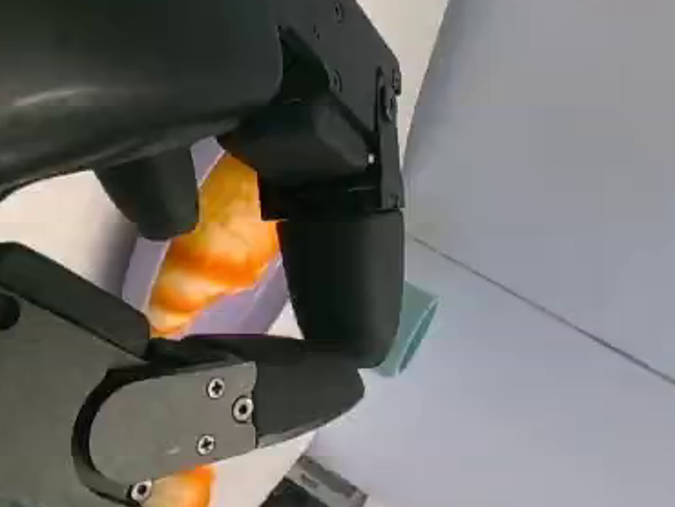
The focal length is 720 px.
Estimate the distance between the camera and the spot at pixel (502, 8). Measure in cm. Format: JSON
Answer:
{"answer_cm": 59.9}
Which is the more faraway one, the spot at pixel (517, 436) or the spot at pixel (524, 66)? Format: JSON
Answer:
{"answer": "spot at pixel (517, 436)"}
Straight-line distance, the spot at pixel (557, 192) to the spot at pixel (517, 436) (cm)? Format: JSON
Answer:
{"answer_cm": 26.2}
